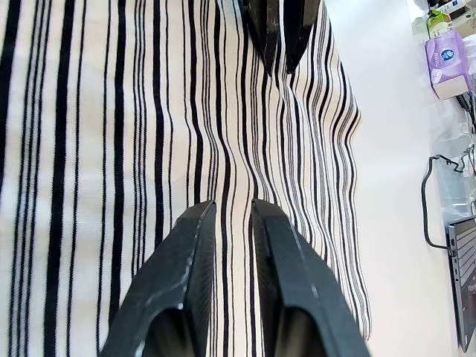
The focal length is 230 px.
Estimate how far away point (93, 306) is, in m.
0.09
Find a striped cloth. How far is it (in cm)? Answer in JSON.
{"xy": [143, 109], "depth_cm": 11.2}
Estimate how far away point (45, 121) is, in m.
0.09
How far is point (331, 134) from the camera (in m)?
0.22
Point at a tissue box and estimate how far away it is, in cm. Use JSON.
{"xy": [445, 48], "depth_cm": 51.6}
